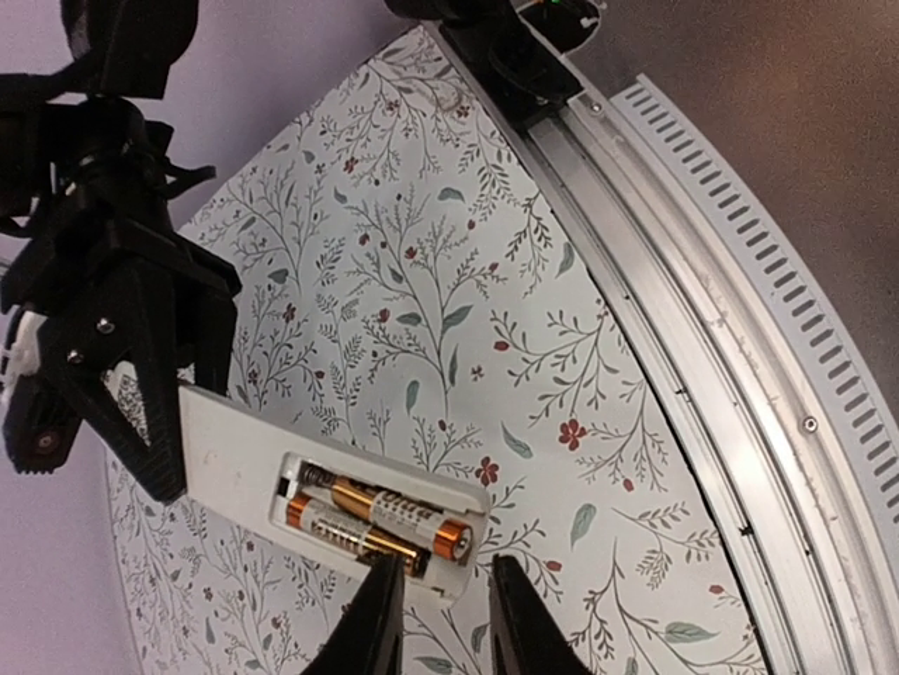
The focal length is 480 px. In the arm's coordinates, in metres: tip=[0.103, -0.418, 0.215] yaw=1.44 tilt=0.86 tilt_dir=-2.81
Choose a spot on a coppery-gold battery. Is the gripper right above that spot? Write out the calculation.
Coppery-gold battery: at (403, 516)
Where the gripper would land: (606, 509)
Offset right in the picture ≈ -0.022 m
Offset up in the picture ≈ 0.012 m
Picture right, in the arm's axes = (cos(yaw), sin(yaw)) = (cos(1.44), sin(1.44)) = (0.130, 0.991)
Picture up, in the arm's axes = (-sin(yaw), cos(yaw)) = (-0.991, 0.130)
Move = offset right × picture right + offset up × picture up = -0.022 × (0.130, 0.991) + 0.012 × (-0.991, 0.130) = (-0.015, -0.020) m
Target = tip + move = (0.103, -0.418) + (-0.015, -0.020) = (0.088, -0.438) m
Length of the move = √((-0.015)² + (-0.020)²) = 0.025 m
Lined up (within 0.02 m)? 0.025 ≥ 0.02, so no
